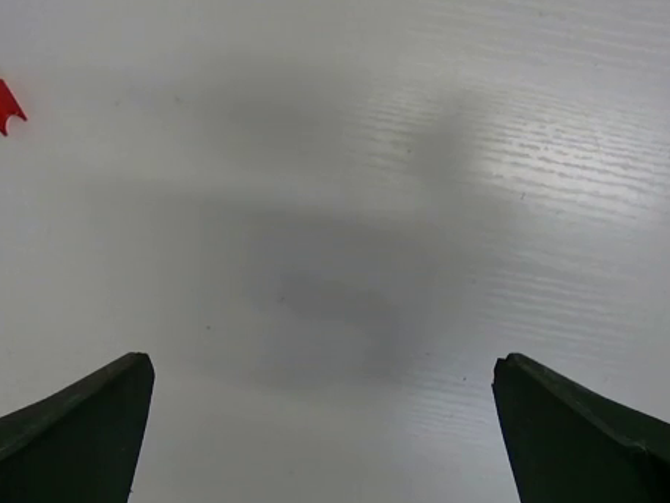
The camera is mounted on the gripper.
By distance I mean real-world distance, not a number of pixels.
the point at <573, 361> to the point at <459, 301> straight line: 5.7 cm
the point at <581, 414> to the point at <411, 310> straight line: 16.6 cm
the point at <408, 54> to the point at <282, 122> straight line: 6.2 cm
